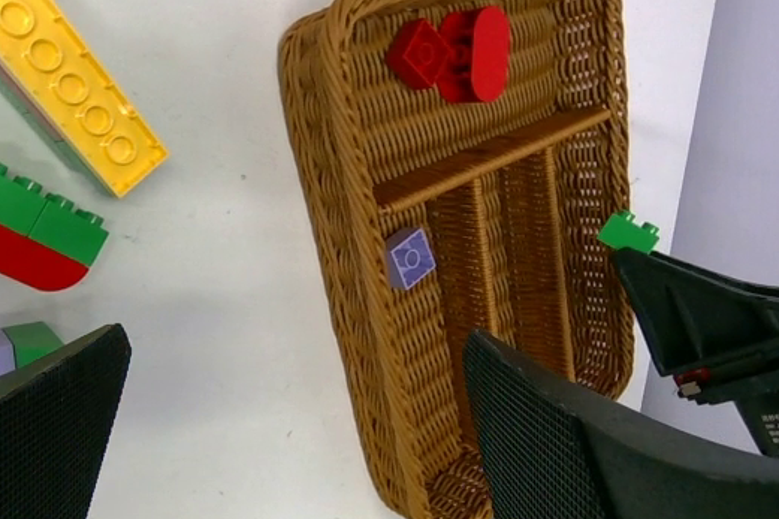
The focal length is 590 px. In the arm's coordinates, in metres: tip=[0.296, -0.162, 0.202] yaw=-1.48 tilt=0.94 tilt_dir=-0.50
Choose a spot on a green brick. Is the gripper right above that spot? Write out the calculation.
Green brick: at (71, 232)
Where the gripper would land: (101, 262)
Error right in the picture ≈ -0.014 m
Error up in the picture ≈ 0.015 m
Picture right, in the arm's axes = (cos(yaw), sin(yaw)) = (cos(-1.48), sin(-1.48)) = (0.091, -0.996)
Picture up, in the arm's axes = (-sin(yaw), cos(yaw)) = (0.996, 0.091)
Move = error right * picture right + error up * picture up = -0.014 * (0.091, -0.996) + 0.015 * (0.996, 0.091) = (0.014, 0.015) m
New position = tip + move = (0.296, -0.162) + (0.014, 0.015) = (0.310, -0.147) m
Length of the move = sqrt(0.014^2 + 0.015^2) = 0.021 m
Lined up (within 0.02 m)? 0.021 >= 0.02, so no
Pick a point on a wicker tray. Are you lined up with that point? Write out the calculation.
Wicker tray: at (513, 181)
Where the gripper would land: (101, 262)
Error right in the picture ≈ 0.327 m
Error up in the picture ≈ 0.041 m
Picture right, in the arm's axes = (cos(yaw), sin(yaw)) = (cos(-1.48), sin(-1.48)) = (0.091, -0.996)
Picture up, in the arm's axes = (-sin(yaw), cos(yaw)) = (0.996, 0.091)
Move = error right * picture right + error up * picture up = 0.327 * (0.091, -0.996) + 0.041 * (0.996, 0.091) = (0.071, -0.322) m
New position = tip + move = (0.296, -0.162) + (0.071, -0.322) = (0.367, -0.484) m
Length of the move = sqrt(0.071^2 + (-0.322)^2) = 0.330 m
Lined up (within 0.02 m)? 0.330 >= 0.02, so no
